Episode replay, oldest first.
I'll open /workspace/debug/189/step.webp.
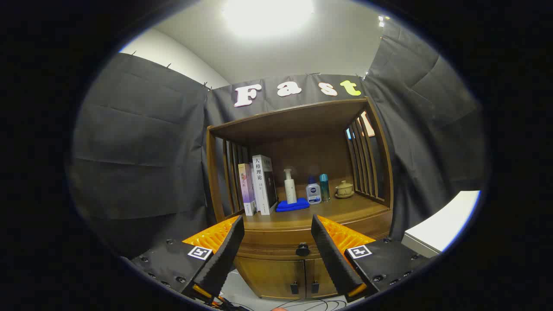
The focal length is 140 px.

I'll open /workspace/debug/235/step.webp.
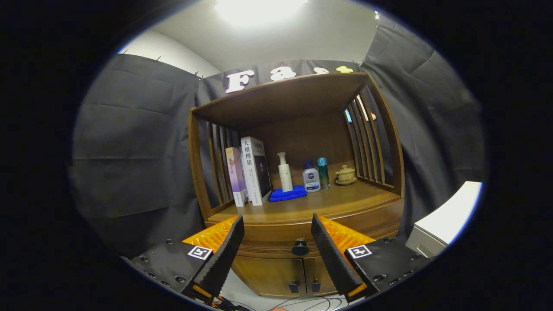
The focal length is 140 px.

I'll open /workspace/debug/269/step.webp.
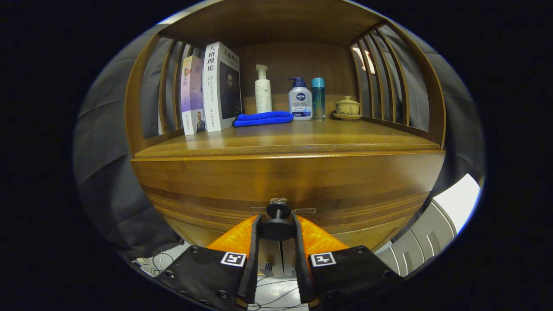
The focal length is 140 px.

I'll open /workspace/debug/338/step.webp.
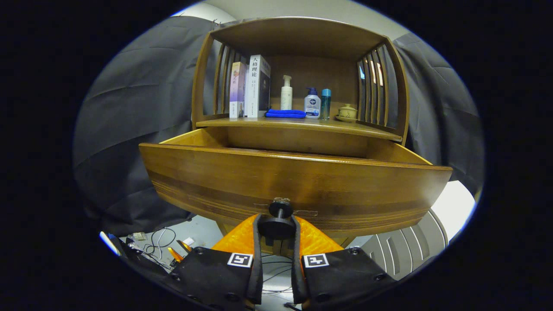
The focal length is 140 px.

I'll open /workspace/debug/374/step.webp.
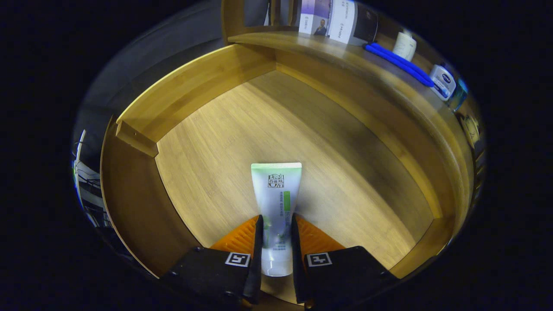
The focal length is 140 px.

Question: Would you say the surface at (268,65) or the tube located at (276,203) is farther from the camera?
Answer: The surface at (268,65).

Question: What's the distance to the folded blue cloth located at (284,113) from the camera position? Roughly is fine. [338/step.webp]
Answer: 19 inches.

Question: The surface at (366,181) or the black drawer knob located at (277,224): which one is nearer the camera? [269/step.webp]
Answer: The black drawer knob located at (277,224).

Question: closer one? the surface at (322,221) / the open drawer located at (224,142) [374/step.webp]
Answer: The surface at (322,221).

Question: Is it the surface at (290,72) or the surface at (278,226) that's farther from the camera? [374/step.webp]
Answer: The surface at (290,72).

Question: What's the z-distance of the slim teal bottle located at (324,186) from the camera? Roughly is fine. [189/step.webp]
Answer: 25 inches.

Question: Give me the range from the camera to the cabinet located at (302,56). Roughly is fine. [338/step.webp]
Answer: 19 inches.

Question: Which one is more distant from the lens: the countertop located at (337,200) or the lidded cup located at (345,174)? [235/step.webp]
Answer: The lidded cup.

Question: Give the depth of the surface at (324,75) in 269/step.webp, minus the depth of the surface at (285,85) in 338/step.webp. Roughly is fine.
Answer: -3 inches.

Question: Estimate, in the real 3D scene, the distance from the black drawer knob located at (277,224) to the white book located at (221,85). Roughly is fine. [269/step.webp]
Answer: 13 inches.

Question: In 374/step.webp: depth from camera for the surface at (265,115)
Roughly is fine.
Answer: 8 inches.

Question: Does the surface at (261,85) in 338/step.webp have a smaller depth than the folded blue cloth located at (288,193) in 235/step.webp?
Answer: Yes.

